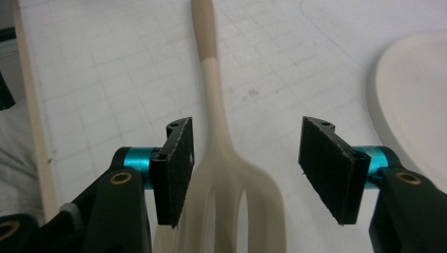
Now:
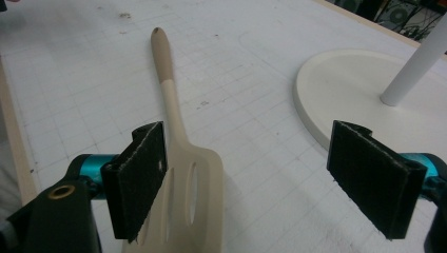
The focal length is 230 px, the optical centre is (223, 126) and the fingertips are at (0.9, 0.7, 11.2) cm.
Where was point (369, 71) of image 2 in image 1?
out of view
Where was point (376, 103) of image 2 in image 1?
out of view
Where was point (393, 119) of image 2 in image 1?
out of view
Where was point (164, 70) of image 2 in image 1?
[207, 43]
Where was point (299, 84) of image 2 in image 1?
[380, 79]
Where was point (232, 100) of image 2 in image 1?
[288, 92]
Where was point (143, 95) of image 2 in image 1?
[179, 74]
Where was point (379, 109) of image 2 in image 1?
out of view
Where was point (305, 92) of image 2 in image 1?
[386, 91]
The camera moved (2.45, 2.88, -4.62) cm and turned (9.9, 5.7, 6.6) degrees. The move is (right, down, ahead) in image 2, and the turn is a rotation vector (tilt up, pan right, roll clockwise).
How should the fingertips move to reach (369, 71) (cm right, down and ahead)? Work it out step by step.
Same point in image 1: out of view, so can't triangulate
Depth ≈ 28.4 cm
Right of the camera ≈ 18.2 cm
Down from the camera ≈ -6.9 cm
Offset = (right, down, depth) − fingertips = (18.2, -6.9, 28.4) − (0.9, 0.7, 11.2) = (17.3, -7.6, 17.2) cm
Between the fingers? no
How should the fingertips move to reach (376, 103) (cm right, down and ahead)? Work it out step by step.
Same point in image 1: out of view, so can't triangulate
Depth ≈ 24.7 cm
Right of the camera ≈ 16.7 cm
Down from the camera ≈ -2.4 cm
Offset = (right, down, depth) − fingertips = (16.7, -2.4, 24.7) − (0.9, 0.7, 11.2) = (15.8, -3.1, 13.5) cm
Between the fingers? no
